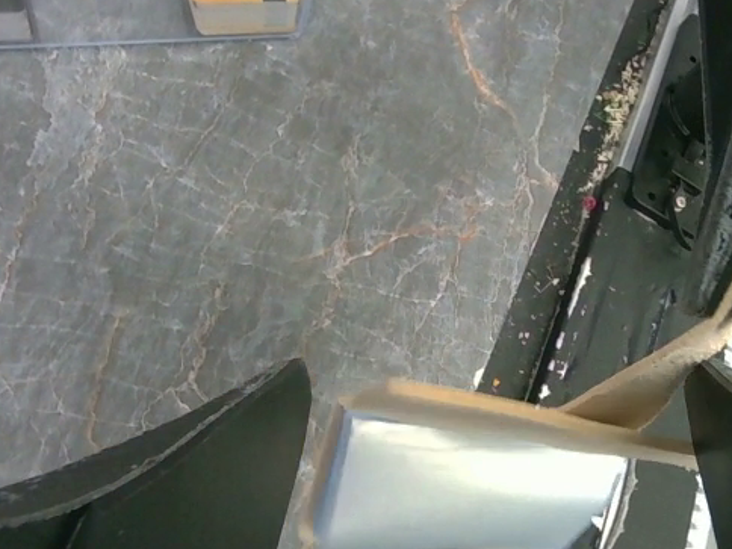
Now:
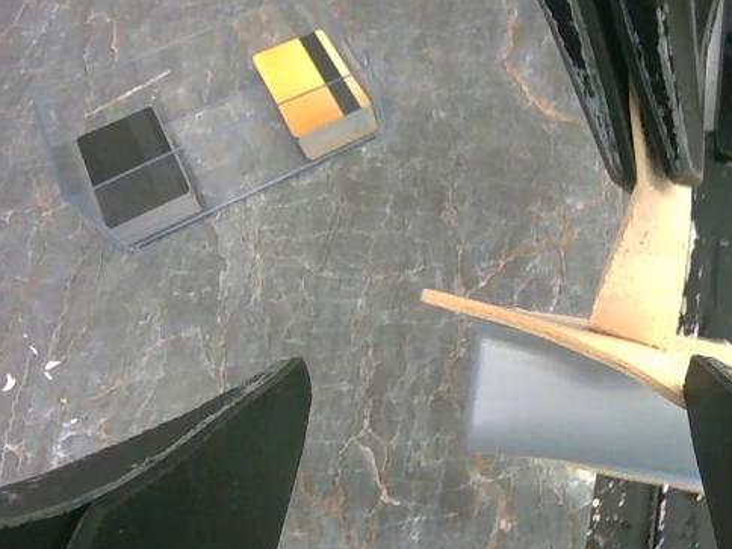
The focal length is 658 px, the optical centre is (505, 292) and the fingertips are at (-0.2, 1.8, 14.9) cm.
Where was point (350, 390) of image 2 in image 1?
[181, 332]
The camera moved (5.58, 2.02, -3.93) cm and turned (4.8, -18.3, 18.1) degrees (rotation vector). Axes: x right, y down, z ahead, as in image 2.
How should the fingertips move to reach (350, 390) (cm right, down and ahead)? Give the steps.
Same point in image 1: (181, 332)
Lens distortion: small
Without the rotation = (181, 332) rotated by (-4.8, 18.3, -18.1) degrees = (442, 441)
Disparity in x = 442 - 350 = 92 px
Pixels from centre = 442 - 505 = -63 px
Depth = (focal length * move right - pixels from centre * move ahead) / disparity = (658 * 5.58 - (-63) * (-3.93)) / 92 = (3671.64 - 247.59) / 92 = 3424.05 / 92 = 37.2 cm
Right of the camera = (x - centre x) * depth / focal length = (350 - 505) * 37.2 / 658 = -8.8 cm
Down from the camera = (y - centre y) * depth / focal length = (390 - 292) * 37.2 / 658 = 5.5 cm
From the fingertips = (right, down, depth) - fingertips = (-8.8, 5.5, 37.2) - (-0.2, 1.8, 14.9) = (-8.6, 3.7, 22.3) cm
If I closed now, would that point be between the fingertips? no
